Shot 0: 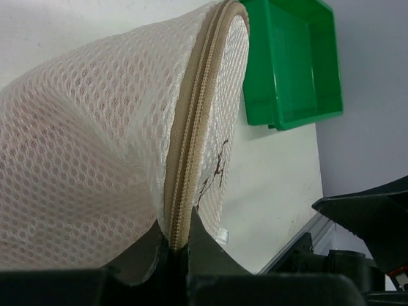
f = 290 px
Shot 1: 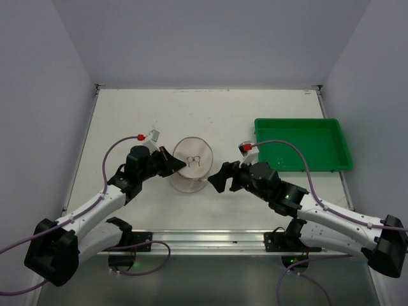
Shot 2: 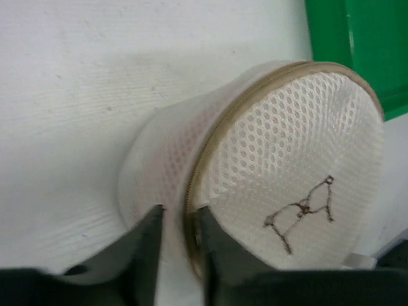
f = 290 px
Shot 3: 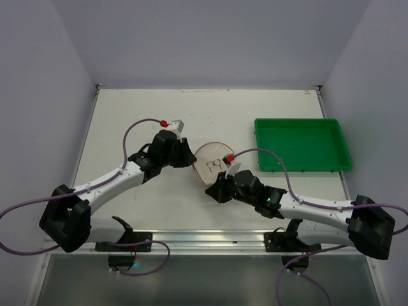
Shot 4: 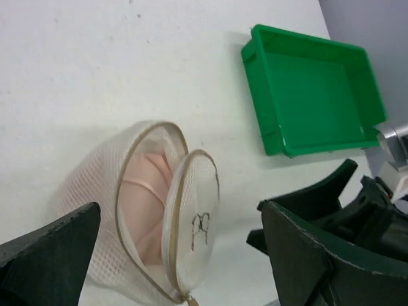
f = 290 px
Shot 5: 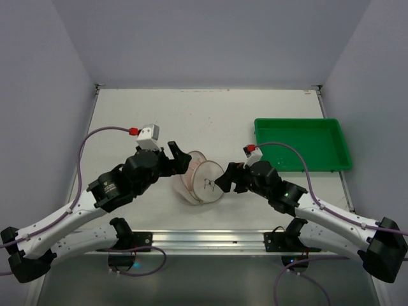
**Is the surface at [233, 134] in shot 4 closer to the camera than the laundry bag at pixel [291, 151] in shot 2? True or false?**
false

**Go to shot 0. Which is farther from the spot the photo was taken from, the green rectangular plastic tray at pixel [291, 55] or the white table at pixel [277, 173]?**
the green rectangular plastic tray

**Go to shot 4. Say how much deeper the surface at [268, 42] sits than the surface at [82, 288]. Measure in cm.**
24.2 centimeters

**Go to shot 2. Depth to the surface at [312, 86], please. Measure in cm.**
15.3 centimeters

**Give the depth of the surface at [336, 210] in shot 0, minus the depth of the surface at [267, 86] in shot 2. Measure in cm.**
11.1 centimeters

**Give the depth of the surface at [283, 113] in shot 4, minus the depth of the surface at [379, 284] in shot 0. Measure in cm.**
14.2 centimeters

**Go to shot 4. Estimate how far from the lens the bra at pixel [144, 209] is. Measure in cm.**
26.5 centimeters

